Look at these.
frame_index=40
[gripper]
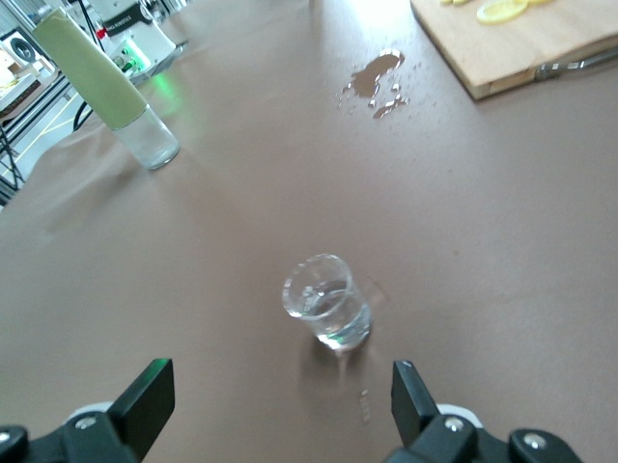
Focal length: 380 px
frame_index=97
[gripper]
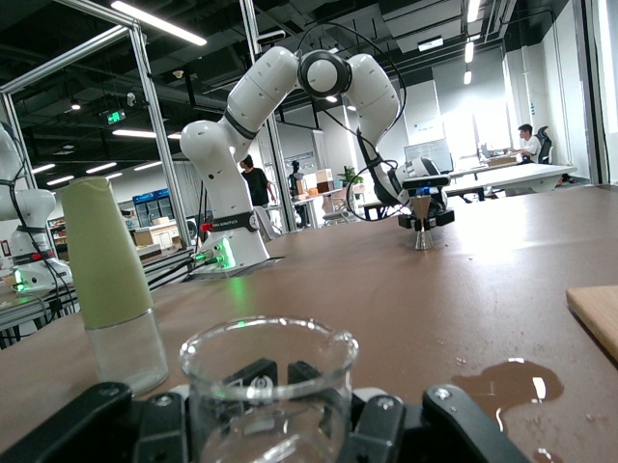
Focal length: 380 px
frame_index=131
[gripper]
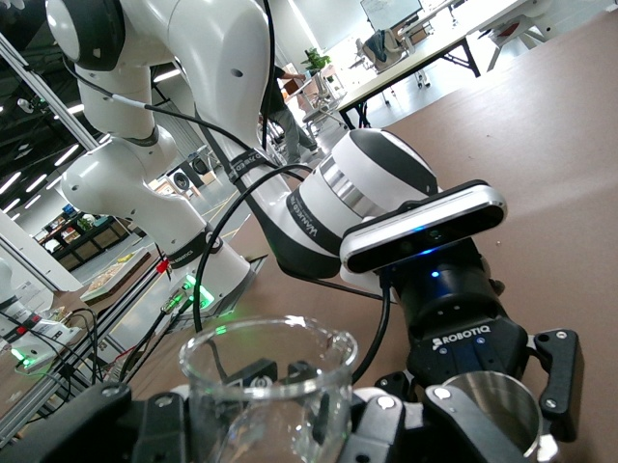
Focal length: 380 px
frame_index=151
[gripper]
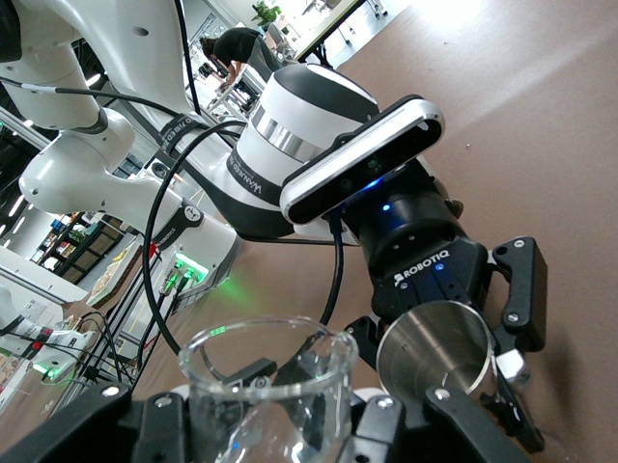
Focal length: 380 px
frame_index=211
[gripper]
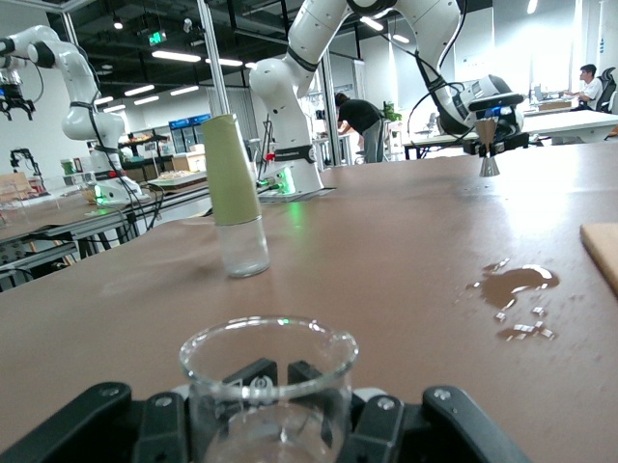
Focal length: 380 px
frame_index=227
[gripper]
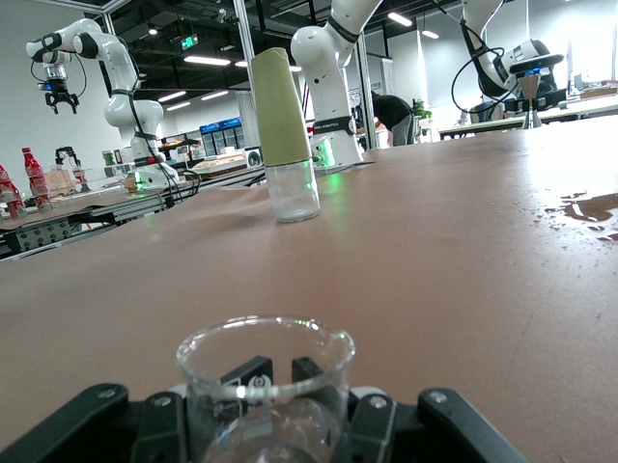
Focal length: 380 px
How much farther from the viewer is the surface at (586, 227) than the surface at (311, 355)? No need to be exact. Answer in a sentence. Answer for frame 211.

The range offset of the surface at (586, 227) beyond the surface at (311, 355) is 36 centimeters.

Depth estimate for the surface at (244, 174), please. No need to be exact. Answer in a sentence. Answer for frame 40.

Along the camera's viewing axis, the surface at (244, 174) is 49 centimeters out.

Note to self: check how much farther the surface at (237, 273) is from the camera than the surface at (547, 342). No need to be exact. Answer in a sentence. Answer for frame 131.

The offset in depth of the surface at (237, 273) relative to the surface at (547, 342) is 61 centimeters.

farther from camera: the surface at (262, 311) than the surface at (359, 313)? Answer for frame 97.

Yes

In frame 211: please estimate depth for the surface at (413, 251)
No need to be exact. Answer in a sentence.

The surface at (413, 251) lies at roughly 56 centimeters from the camera.

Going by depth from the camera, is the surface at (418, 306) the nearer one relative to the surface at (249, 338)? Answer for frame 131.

No

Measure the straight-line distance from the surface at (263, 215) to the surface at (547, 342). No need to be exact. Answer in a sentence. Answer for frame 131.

A straight line from the surface at (263, 215) to the surface at (547, 342) would be 25 centimeters long.

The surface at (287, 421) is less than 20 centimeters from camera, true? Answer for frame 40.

No

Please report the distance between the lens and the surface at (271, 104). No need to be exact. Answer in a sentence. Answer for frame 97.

The distance from the camera to the surface at (271, 104) is 92 centimeters.

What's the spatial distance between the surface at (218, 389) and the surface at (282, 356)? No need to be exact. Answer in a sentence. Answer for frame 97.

The surface at (218, 389) and the surface at (282, 356) are 5 centimeters apart.

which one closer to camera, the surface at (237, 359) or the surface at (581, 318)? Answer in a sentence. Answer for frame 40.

Looking at the surface at (237, 359) and the surface at (581, 318), the camera sits closer to the surface at (581, 318).

